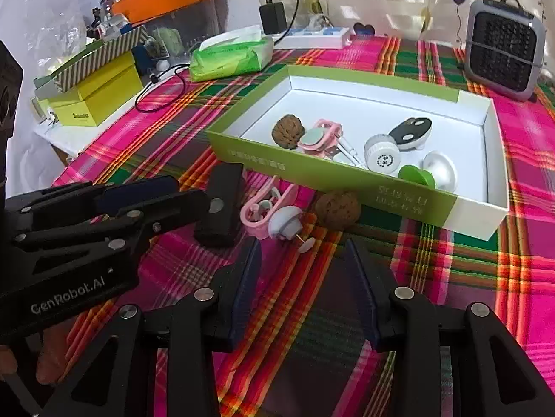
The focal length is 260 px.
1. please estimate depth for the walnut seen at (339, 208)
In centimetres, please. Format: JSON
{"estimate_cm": 16.0}
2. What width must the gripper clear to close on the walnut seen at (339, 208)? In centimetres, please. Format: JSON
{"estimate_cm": 2.8}
